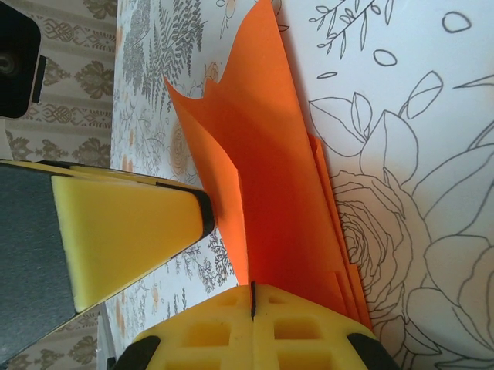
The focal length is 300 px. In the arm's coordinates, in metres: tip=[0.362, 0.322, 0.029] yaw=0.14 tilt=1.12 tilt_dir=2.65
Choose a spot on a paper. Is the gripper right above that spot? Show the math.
Paper: at (272, 207)
Where the gripper would land: (291, 292)
Offset right in the image: about -0.001 m
Offset up in the image: about 0.028 m
Image right, in the arm's axes = (cos(yaw), sin(yaw)) = (cos(0.14), sin(0.14)) = (0.990, 0.140)
Image up, in the arm's axes = (-sin(yaw), cos(yaw)) = (-0.140, 0.990)
Move = offset right * image right + offset up * image up = -0.001 * (0.990, 0.140) + 0.028 * (-0.140, 0.990) = (-0.005, 0.028) m
New position = tip + move = (0.362, 0.322) + (-0.005, 0.028) = (0.357, 0.350) m
Distance to move = sqrt((-0.005)^2 + 0.028^2) = 0.028 m
Lined up (within 0.02 m)? 0.028 >= 0.02, so no
